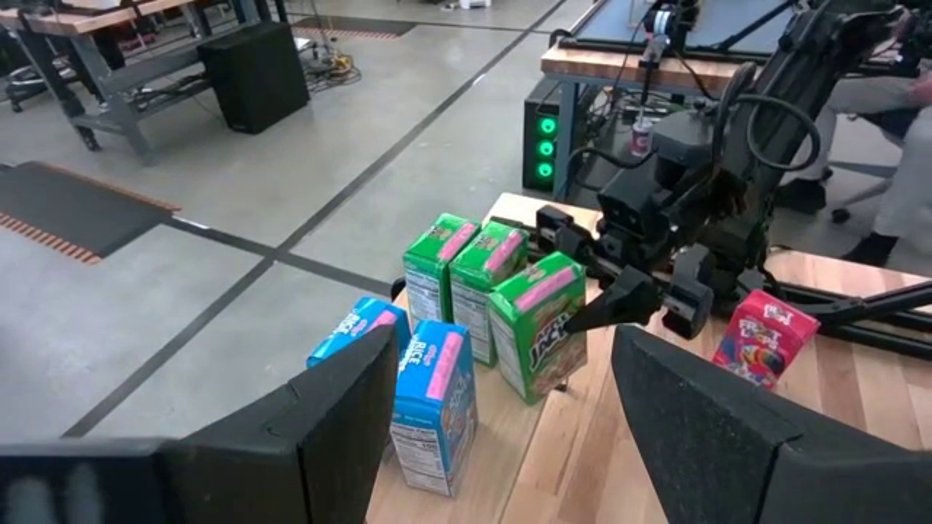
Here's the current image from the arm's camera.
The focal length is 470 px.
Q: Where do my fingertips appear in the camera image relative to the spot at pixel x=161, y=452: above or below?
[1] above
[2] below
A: [1] above
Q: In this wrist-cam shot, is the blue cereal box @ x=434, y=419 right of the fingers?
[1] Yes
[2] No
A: [2] No
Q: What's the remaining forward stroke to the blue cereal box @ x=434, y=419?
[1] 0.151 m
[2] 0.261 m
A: [1] 0.151 m
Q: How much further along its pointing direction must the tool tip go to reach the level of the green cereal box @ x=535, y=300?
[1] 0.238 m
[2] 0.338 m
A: [1] 0.238 m
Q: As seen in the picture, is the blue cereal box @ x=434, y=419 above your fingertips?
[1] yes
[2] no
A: [2] no
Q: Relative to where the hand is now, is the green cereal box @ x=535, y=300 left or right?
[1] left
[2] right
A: [2] right
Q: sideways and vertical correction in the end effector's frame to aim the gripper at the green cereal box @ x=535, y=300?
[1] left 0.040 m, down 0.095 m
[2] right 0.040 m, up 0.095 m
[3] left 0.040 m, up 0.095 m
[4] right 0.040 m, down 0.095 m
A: [4] right 0.040 m, down 0.095 m
